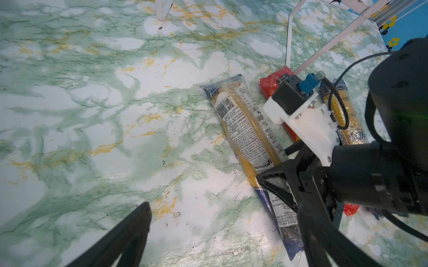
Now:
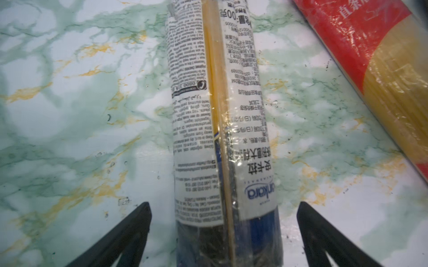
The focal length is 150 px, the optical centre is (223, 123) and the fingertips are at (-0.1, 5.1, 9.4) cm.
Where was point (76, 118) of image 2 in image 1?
[142, 163]
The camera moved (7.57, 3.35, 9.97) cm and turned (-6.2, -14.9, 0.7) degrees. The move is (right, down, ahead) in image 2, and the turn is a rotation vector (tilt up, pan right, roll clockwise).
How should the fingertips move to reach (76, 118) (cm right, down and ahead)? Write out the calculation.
Match in image 1: (142, 163)
Lens distortion: small
Without the rotation = (142, 163) rotated by (6.2, 14.9, -0.7) degrees = (189, 144)
Disparity in x = 189 − 76 = 113 px
Pixels from centre = 189 − 223 = -34 px
Depth = (focal length × move right − pixels from centre × move ahead) / disparity = (150 × 7.57 − (-34) × 9.97) / 113 = (1135.5 − (-338.98)) / 113 = 1474.48 / 113 = 13.0 cm
Right of the camera = (x − centre x) × depth / focal length = (76 − 223) × 13.0 / 150 = -12.7 cm
Down from the camera = (y − centre y) × depth / focal length = (118 − 123) × 13.0 / 150 = -0.4 cm
Offset = (right, down, depth) − fingertips = (-12.7, -0.4, 13.0) − (-0.1, 5.1, 9.4) = (-12.6, -5.5, 3.6) cm
Is that point where the fingertips would close? no
